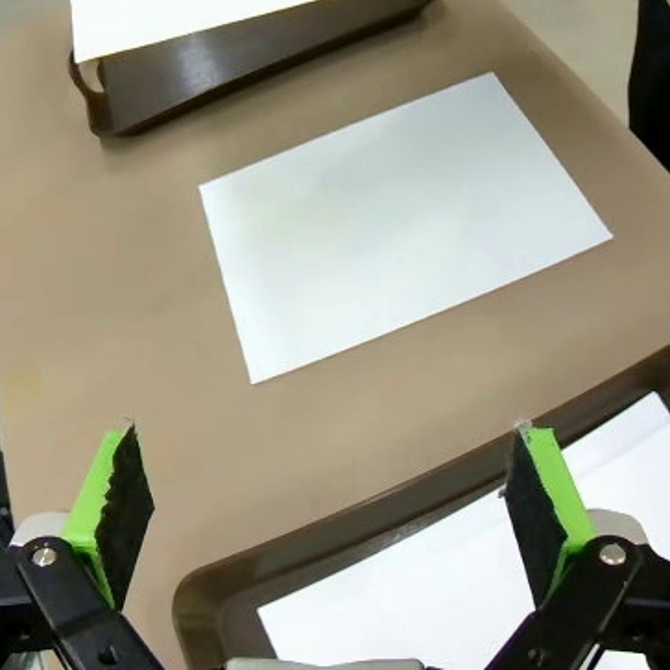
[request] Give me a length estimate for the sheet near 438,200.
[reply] It measures roughly 29.5 cm.
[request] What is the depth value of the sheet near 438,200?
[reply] Roughly 53.8 cm from the viewpoint.
